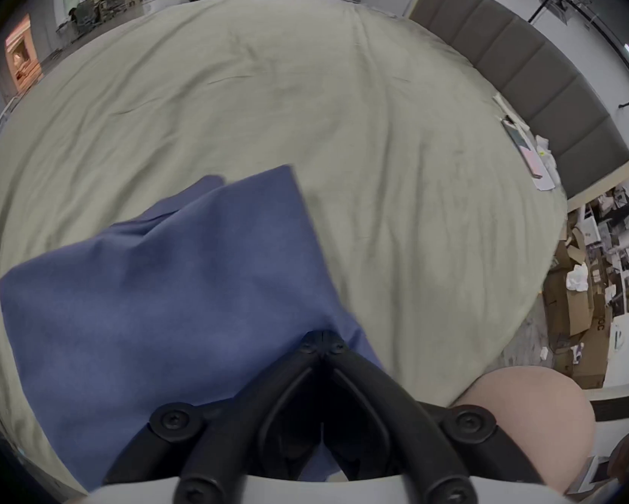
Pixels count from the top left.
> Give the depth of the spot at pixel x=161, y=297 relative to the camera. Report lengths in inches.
Estimated at 3.9 in.
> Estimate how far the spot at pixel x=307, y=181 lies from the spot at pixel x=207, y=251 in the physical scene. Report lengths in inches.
3.4 in or so.
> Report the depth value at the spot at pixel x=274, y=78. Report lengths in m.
0.182 m.
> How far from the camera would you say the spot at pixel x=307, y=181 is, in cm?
It's roughly 15.1 cm from the lens.
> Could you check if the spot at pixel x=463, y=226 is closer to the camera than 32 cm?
Yes
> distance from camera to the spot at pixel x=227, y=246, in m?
It's 0.114 m away.
